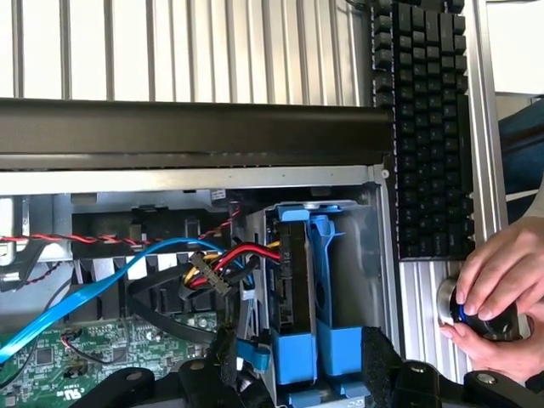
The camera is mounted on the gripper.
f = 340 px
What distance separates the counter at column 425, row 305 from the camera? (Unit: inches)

15.2 inches

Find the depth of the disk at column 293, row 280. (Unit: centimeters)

19.4 centimeters

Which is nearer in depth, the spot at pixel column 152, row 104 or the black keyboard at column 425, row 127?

The spot at pixel column 152, row 104

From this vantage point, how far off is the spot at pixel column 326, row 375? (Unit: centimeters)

20.1 centimeters

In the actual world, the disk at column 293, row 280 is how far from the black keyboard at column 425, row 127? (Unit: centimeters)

26.6 centimeters

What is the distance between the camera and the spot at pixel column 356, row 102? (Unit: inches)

15.1 inches

